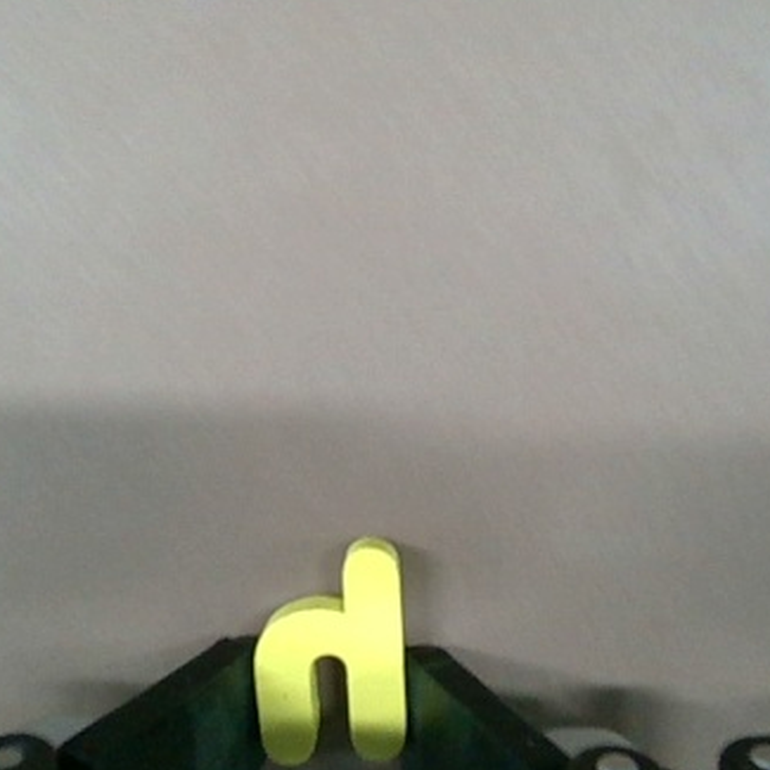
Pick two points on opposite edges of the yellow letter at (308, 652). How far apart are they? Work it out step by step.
Real size: about 2.2 cm
Endpoints: (256, 655), (405, 647)
Size in the image = sqrt((405 - 256)^2 + (655 - 647)^2) = 149 px
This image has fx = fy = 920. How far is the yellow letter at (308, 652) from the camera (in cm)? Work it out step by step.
Distance = focal length * real size / size in the image = 920 * 2.2 / 149 = 13.6 cm
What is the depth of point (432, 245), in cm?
14.3
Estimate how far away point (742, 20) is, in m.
0.141
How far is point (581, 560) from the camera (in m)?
0.144
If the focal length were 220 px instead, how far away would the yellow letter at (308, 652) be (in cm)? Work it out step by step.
Distance = focal length * real size / size in the image = 220 * 2.2 / 149 = 3.2 cm
